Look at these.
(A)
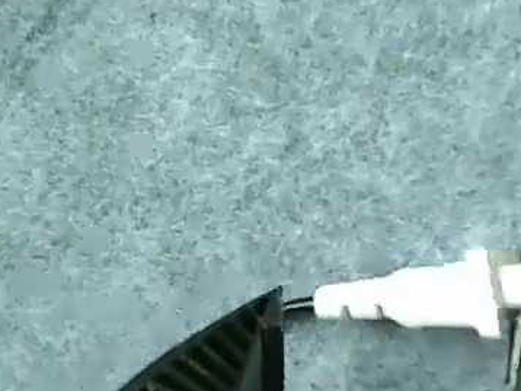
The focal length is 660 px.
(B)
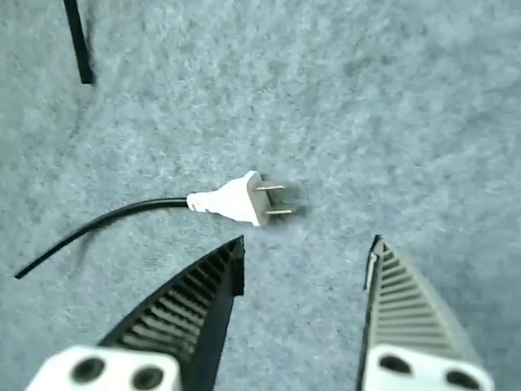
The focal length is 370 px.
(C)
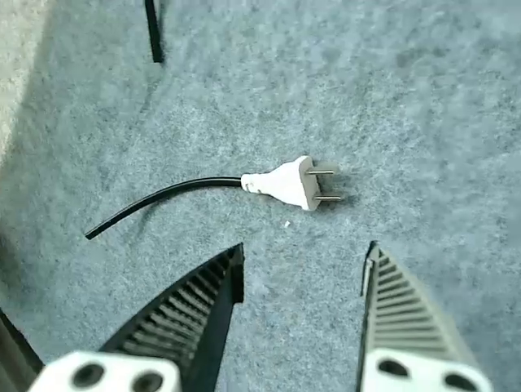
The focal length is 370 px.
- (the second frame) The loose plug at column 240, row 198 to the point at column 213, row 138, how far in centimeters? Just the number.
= 3.1
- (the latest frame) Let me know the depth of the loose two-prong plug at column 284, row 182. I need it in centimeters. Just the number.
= 16.9
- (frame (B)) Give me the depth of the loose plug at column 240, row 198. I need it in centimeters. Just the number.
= 15.7
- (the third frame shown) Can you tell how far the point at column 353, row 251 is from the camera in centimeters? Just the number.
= 17.3
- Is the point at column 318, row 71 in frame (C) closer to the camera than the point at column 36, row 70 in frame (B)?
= Yes.
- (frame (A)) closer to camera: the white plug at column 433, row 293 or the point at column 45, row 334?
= white plug at column 433, row 293
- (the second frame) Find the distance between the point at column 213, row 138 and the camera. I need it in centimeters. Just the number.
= 16.6
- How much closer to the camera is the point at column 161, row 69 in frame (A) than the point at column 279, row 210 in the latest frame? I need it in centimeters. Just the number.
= 7.6
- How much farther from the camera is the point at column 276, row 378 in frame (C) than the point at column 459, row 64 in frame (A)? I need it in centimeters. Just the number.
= 13.1
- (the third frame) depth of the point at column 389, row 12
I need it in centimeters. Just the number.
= 13.7
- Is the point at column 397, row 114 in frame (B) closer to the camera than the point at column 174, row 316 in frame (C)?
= No.
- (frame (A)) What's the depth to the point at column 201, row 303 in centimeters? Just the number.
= 12.6
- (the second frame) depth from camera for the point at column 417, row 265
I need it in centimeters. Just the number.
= 15.4
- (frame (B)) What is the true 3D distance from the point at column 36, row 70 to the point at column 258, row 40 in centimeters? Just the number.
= 12.1
